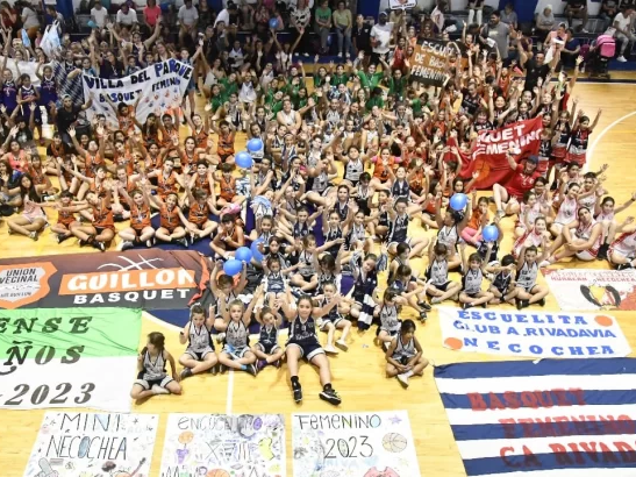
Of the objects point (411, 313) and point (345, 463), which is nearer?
point (345, 463)

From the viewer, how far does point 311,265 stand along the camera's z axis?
8.77 metres

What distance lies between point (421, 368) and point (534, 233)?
333cm

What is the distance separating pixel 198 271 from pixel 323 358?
2.67 meters

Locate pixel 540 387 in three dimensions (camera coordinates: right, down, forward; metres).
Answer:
(2.68, 1.81, 7.56)

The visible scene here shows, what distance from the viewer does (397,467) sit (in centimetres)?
654

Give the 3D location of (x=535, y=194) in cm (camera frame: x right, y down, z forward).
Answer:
(353, -71, 1016)

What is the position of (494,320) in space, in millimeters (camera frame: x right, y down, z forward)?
(2440, 1136, 8616)

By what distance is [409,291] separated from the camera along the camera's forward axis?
8.64 meters

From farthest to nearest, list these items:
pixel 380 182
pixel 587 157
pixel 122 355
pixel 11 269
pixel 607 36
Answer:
1. pixel 607 36
2. pixel 587 157
3. pixel 380 182
4. pixel 11 269
5. pixel 122 355

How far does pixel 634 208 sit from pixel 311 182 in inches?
235

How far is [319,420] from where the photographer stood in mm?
6978

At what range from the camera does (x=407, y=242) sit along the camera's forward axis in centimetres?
985

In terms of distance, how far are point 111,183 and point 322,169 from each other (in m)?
3.69

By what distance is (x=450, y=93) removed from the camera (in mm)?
13470

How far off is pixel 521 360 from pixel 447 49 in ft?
25.0

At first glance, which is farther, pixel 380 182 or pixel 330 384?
pixel 380 182

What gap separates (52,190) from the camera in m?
10.9

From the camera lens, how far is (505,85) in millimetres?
13823

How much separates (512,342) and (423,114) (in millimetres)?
6153

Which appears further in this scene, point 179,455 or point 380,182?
point 380,182

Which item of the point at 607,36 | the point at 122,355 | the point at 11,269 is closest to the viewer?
the point at 122,355

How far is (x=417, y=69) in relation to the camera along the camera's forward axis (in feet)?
44.3
